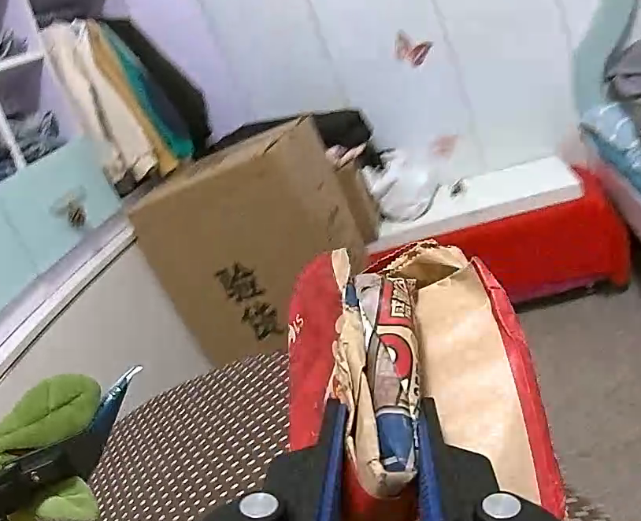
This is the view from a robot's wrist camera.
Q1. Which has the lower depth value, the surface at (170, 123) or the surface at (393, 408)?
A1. the surface at (393, 408)

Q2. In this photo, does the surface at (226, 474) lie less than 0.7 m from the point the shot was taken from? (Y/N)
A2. Y

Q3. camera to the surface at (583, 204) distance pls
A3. 1.27 m

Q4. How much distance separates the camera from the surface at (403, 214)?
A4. 1.55 m

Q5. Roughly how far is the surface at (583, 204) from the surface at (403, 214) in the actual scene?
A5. 0.57 m

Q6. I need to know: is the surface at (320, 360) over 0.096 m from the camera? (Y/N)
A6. Y

